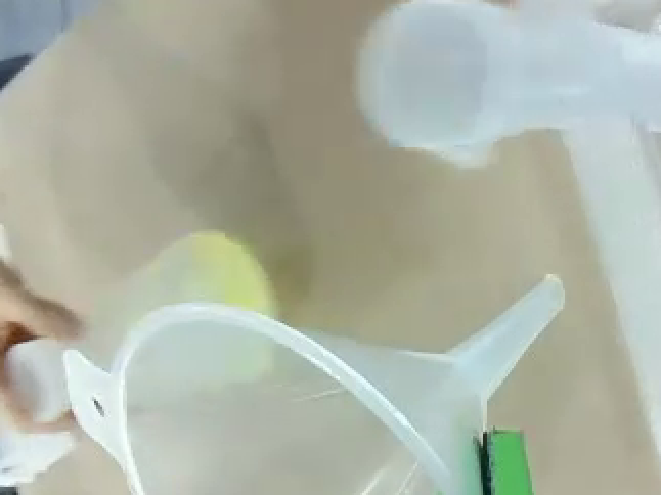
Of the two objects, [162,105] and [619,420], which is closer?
[619,420]

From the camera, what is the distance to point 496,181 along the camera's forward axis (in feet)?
1.361

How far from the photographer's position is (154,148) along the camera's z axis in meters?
0.596

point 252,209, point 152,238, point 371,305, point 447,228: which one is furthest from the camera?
point 152,238

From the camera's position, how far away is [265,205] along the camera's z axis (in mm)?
531

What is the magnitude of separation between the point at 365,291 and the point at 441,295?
5.8cm

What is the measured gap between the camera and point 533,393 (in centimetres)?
42.6

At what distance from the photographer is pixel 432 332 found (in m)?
0.465

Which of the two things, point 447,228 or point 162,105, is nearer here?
point 447,228

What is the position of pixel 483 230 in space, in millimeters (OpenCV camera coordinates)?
(89, -10, 426)

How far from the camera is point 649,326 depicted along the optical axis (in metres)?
0.373

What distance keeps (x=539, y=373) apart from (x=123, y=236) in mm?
389

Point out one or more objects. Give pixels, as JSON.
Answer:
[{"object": "funnel", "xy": [293, 422]}]

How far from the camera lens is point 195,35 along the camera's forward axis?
1.777 feet

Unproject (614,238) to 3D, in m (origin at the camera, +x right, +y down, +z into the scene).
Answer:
(0.151, -0.006, 0.378)

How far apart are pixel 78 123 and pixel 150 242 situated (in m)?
0.140

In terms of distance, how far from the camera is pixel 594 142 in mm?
367

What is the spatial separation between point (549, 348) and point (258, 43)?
11.10 inches
